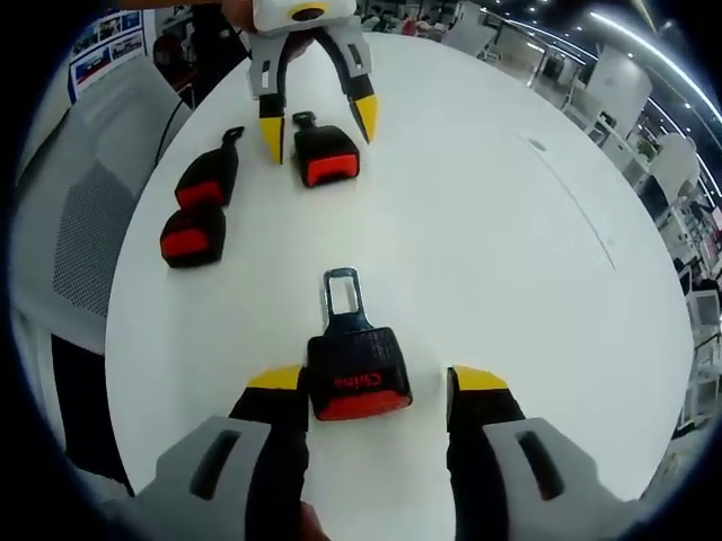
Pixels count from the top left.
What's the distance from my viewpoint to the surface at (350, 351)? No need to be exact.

12 centimetres

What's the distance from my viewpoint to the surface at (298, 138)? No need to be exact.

19 centimetres

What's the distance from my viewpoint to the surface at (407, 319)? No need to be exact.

15 centimetres

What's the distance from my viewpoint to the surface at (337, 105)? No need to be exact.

28 centimetres

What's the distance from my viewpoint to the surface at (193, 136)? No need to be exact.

24 centimetres

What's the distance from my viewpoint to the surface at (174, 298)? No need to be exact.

14 centimetres

